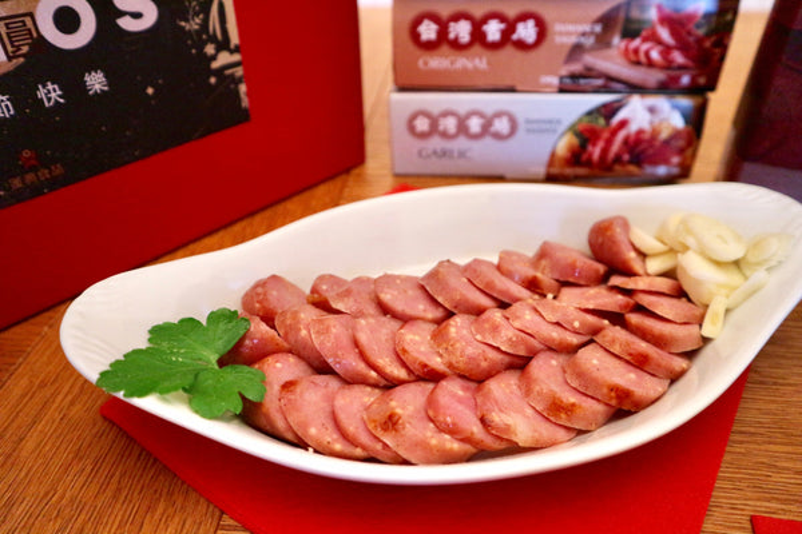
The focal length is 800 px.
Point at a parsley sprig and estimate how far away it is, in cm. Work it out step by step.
Position in the image: (189, 365)
Edge pixels: (100, 373), (261, 371)
Apparent size = sqrt((261 - 100)^2 + (373 - 371)^2) = 161 px
True size: about 5.6 cm
Distance from the camera = focal length * true size / apparent size = 800 * 5.6 / 161 = 27.8 cm
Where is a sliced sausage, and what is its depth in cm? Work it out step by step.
Position in the image: (413, 426)
Edge pixels: (377, 397), (464, 461)
Apparent size = sqrt((464 - 377)^2 + (461 - 397)^2) = 108 px
True size: about 3.7 cm
Distance from the camera = focal length * true size / apparent size = 800 * 3.7 / 108 = 27.4 cm
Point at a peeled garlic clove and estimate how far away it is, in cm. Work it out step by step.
Position in the image: (711, 238)
Edge pixels: (681, 222), (745, 252)
Apparent size = sqrt((745 - 681)^2 + (252 - 222)^2) = 71 px
True size: about 3.0 cm
Distance from the camera = focal length * true size / apparent size = 800 * 3.0 / 71 = 33.8 cm
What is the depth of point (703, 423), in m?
0.301
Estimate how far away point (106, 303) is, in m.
0.294
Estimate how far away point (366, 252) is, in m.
0.366
